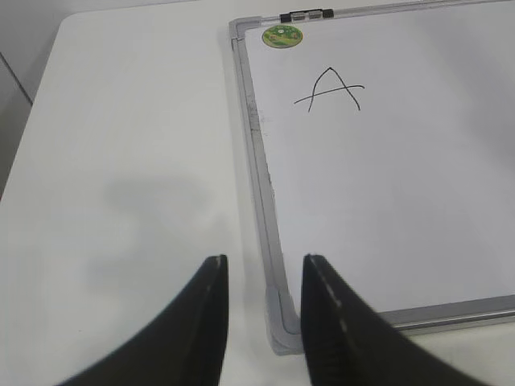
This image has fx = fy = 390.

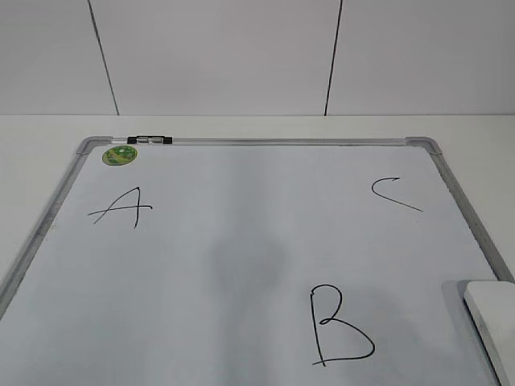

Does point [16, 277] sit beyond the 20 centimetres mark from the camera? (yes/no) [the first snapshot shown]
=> yes
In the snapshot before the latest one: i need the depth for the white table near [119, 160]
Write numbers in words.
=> forty-five centimetres
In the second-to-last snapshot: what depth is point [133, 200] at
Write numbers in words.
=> forty-one centimetres
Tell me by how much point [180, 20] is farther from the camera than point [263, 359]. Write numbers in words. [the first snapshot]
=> thirty-one centimetres
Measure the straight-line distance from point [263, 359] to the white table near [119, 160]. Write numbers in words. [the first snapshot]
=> twenty-six centimetres
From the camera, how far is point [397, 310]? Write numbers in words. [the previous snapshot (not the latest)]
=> thirty-three centimetres
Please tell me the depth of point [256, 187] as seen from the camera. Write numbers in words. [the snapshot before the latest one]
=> forty-two centimetres
